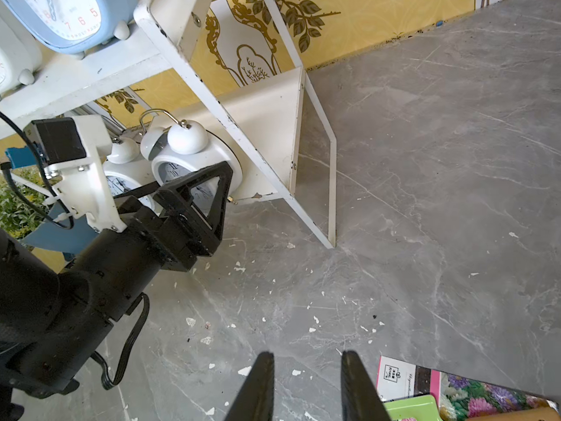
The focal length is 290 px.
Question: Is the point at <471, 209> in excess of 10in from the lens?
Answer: Yes

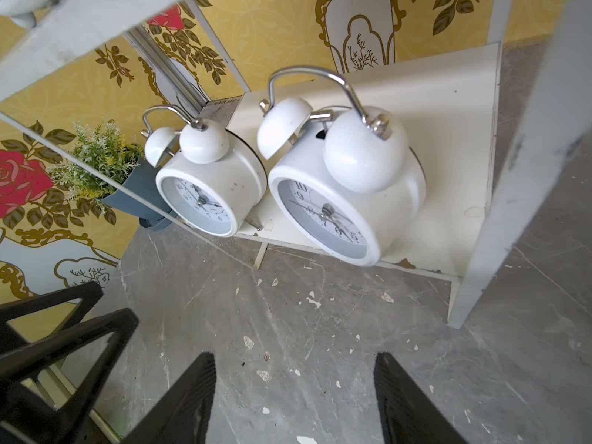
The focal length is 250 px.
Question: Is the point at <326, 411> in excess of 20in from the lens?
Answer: No

